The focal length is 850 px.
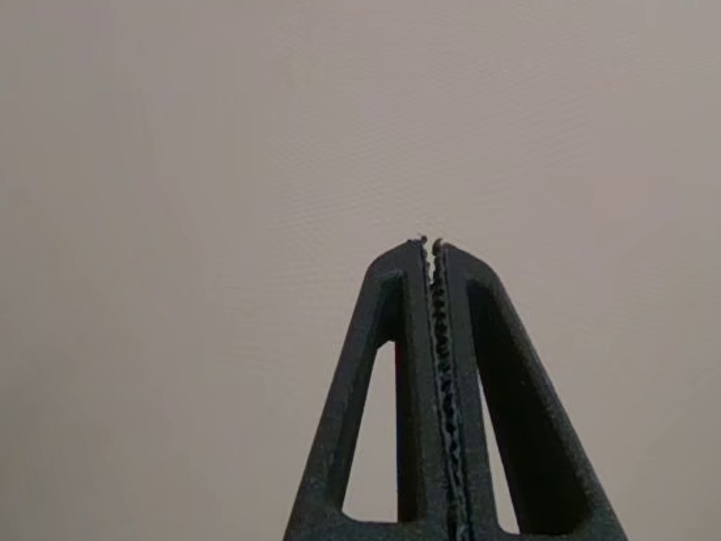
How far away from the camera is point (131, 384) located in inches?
18.67

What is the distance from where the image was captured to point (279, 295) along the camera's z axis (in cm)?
44.0

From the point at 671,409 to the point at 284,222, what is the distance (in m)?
0.296

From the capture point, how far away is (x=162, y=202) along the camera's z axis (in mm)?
396

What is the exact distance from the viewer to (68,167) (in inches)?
14.88

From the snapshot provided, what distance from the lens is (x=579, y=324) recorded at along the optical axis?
480 mm

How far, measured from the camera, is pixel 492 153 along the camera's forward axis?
0.397 meters

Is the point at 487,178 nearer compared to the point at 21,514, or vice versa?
the point at 487,178

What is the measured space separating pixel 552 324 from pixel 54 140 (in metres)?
0.281

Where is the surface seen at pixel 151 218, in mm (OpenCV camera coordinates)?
(-100, -25, 401)

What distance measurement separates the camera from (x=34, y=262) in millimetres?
410

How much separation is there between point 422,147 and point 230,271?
116 mm

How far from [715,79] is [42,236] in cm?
32.0

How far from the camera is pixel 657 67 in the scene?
1.233 feet

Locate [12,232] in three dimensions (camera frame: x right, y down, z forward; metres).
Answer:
(-0.166, -0.018, 0.398)

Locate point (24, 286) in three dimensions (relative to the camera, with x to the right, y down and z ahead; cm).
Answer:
(-17.0, 0.8, 41.9)

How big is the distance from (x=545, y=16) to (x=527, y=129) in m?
0.053

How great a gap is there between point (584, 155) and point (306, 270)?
0.483 ft

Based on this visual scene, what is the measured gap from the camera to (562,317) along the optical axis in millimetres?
475

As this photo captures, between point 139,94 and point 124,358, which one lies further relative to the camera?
point 124,358

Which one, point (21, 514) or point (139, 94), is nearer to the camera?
point (139, 94)
